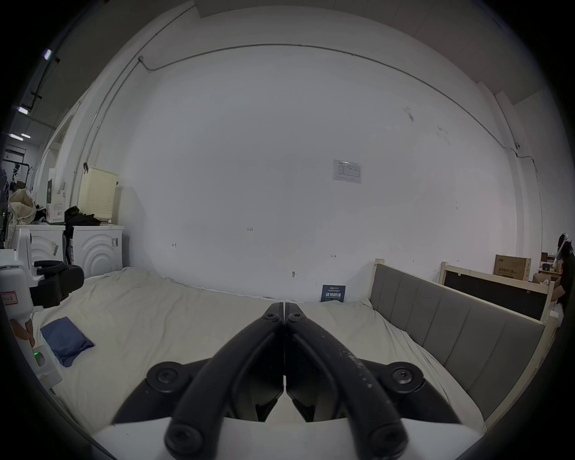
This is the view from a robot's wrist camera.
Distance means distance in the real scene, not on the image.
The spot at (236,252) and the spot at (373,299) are 1.02 m apart.
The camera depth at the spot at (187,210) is 1.20 m.
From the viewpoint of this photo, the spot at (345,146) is 1.19 m away.
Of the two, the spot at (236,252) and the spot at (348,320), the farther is the spot at (236,252).
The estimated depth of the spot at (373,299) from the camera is 1.00 m.
